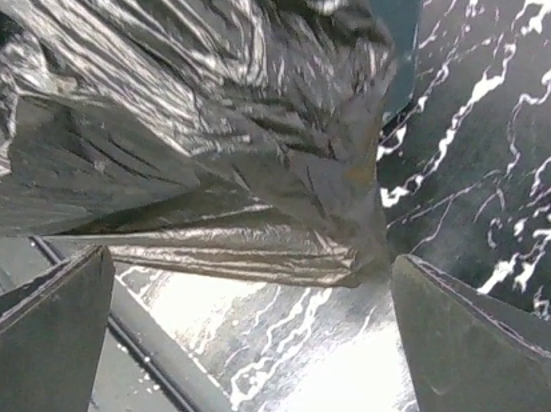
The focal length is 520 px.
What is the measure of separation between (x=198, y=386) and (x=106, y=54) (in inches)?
16.06

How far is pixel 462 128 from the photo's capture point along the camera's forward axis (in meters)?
0.460

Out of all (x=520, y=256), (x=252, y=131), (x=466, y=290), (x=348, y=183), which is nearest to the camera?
(x=466, y=290)

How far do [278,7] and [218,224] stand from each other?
0.102 m

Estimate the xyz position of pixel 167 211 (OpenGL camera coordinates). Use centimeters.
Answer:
(-4.4, -0.2, -21.3)

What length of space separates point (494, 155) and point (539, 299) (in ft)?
0.402

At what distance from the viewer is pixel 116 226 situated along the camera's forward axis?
0.220 meters

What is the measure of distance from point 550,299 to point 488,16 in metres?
0.250

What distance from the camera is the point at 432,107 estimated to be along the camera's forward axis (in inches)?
18.52

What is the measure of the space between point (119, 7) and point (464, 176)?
1.249ft

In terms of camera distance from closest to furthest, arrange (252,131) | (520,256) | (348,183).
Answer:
(252,131) → (348,183) → (520,256)

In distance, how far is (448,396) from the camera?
11.0 centimetres

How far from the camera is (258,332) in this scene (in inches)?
18.77

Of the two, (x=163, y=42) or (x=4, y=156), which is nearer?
(x=163, y=42)

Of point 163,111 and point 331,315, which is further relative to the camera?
point 331,315

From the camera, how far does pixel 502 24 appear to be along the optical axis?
467 mm

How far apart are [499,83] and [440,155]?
0.080 meters

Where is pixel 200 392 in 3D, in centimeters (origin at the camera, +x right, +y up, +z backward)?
(-6.9, -17.3, -48.2)

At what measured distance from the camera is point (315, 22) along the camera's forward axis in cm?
13.9

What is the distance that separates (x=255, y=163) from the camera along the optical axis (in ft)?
0.448

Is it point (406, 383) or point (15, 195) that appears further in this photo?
point (406, 383)

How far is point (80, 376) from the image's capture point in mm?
122

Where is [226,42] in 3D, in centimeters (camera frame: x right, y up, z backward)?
(-1.2, 4.1, -12.9)
